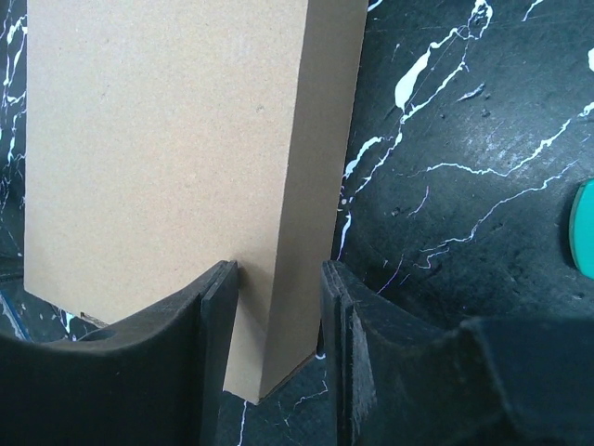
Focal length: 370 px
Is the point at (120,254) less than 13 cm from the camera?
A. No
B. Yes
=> A. No
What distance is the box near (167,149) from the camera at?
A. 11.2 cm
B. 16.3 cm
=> B. 16.3 cm
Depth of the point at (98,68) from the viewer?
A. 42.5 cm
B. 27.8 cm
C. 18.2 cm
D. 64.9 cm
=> C. 18.2 cm
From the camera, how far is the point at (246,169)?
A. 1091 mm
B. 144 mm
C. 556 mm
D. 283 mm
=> B. 144 mm
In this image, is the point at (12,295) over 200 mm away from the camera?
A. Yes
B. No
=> A. Yes
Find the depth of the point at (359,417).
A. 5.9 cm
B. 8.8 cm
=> B. 8.8 cm
